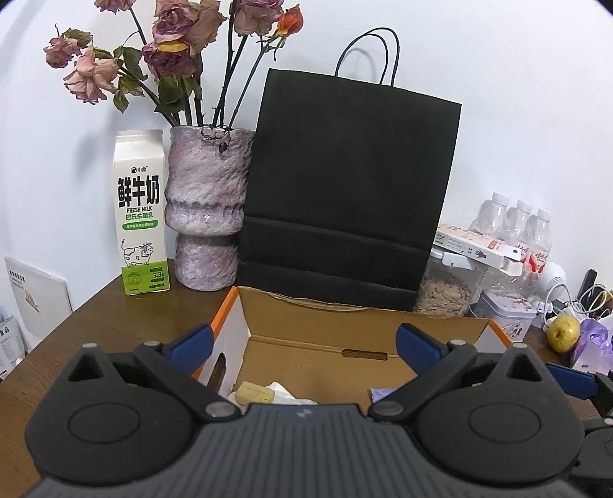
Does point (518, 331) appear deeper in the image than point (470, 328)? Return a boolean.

true

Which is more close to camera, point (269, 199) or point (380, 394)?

point (380, 394)

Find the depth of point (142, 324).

31.7 centimeters

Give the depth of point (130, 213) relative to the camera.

32.5 centimeters

